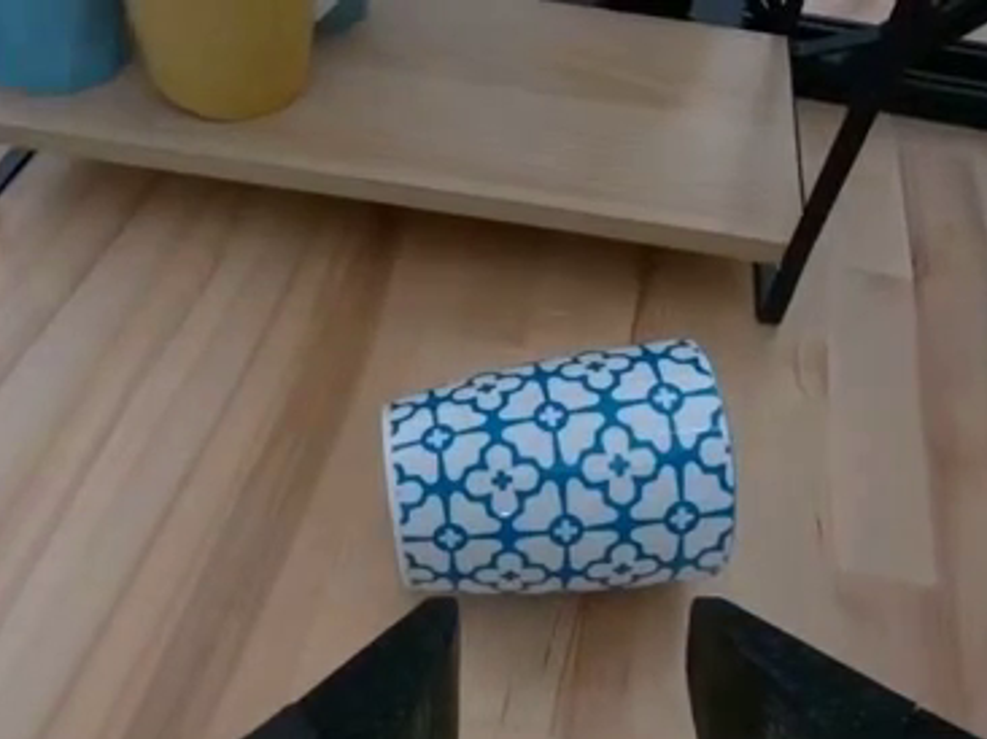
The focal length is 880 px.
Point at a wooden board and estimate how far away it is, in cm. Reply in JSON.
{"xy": [594, 122], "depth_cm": 43.6}
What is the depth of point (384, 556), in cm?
32.8
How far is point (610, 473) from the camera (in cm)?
26.5
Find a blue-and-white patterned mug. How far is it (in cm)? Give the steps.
Location: (559, 462)
Edges: (390, 501), (729, 452)
Apparent size = √((729 − 390)² + (501 − 452)²) = 343 px
Actual size ≈ 10.5 cm
Depth = focal length × actual size ÷ apparent size = 880 × 10.5 ÷ 343 = 26.9 cm
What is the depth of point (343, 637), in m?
0.307
